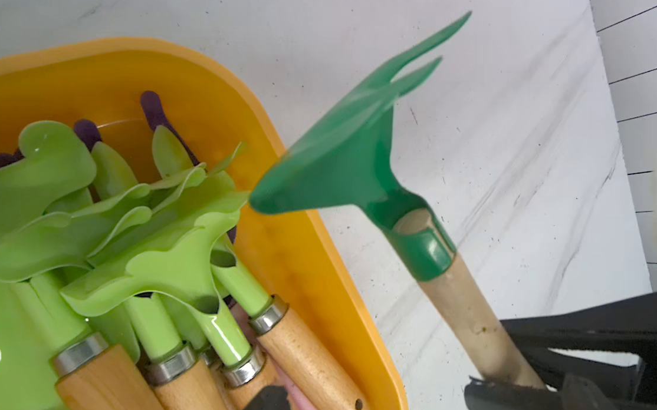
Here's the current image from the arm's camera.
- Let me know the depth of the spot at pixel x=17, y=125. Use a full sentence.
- The camera is separated from the spot at pixel x=17, y=125 by 18.0 cm.
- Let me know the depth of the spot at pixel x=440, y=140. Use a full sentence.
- The camera is separated from the spot at pixel x=440, y=140 by 33.8 cm.
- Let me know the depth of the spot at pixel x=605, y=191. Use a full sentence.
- The camera is separated from the spot at pixel x=605, y=191 by 48.6 cm.
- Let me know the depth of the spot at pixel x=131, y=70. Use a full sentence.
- The camera is separated from the spot at pixel x=131, y=70 by 18.1 cm.
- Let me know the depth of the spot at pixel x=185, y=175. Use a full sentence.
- The camera is separated from the spot at pixel x=185, y=175 by 19.7 cm.
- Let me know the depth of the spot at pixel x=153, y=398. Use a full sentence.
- The camera is separated from the spot at pixel x=153, y=398 by 18.6 cm.
